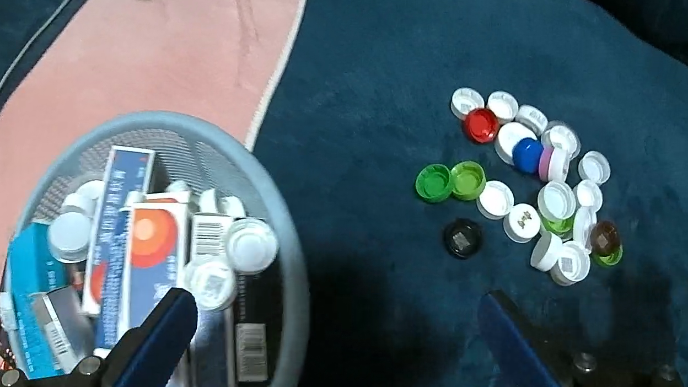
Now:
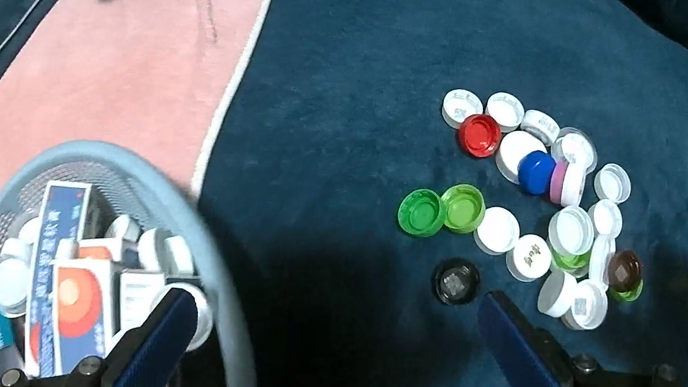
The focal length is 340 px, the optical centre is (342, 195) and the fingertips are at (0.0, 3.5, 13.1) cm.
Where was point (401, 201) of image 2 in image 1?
[418, 174]
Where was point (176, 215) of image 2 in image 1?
[247, 169]
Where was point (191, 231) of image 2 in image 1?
[263, 181]
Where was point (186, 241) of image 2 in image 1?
[252, 193]
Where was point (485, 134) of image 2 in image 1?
[486, 124]
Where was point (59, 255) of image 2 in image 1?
[129, 204]
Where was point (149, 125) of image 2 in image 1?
[199, 108]
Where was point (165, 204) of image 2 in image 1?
[235, 161]
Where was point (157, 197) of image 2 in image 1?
[228, 155]
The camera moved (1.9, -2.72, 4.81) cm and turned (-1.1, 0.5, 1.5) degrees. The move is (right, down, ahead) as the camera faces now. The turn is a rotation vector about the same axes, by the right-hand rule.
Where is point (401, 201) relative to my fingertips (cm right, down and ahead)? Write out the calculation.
Match in image 1: (418, 174)
Lens distortion: small
With the camera's turn undone = (418, 174) rotated by (1.1, -0.5, -1.5) degrees = (414, 166)
Disparity in y = 166 - 201 = -35 px
Pixels from centre = 166 - 195 = -29 px
Depth = (focal length * move down - pixels from centre * move ahead) / disparity = (340 * (-2.72) - (-29) * 4.81) / (-35) = (-924.8 - (-139.49)) / (-35) = -785.31 / (-35) = 22.4 cm
Right of the camera = (x - centre x) * depth / focal length = (401 - 342) * 22.4 / 340 = 3.9 cm
Down from the camera = (y - centre y) * depth / focal length = (201 - 195) * 22.4 / 340 = 0.4 cm
From the fingertips = (right, down, depth) - fingertips = (3.9, 0.4, 22.4) - (0.0, 3.5, 13.1) = (3.9, -3.1, 9.3) cm
Between the fingers? no
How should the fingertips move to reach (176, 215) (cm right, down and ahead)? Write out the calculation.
Match in image 1: (247, 169)
Lens distortion: too large to triangulate
Estimated depth: about 14.3 cm
Right of the camera: about -7.6 cm
Down from the camera: about 0.9 cm
From the fingertips = (right, down, depth) - fingertips = (-7.6, 0.9, 14.3) - (0.0, 3.5, 13.1) = (-7.6, -2.6, 1.2) cm
Between the fingers? no
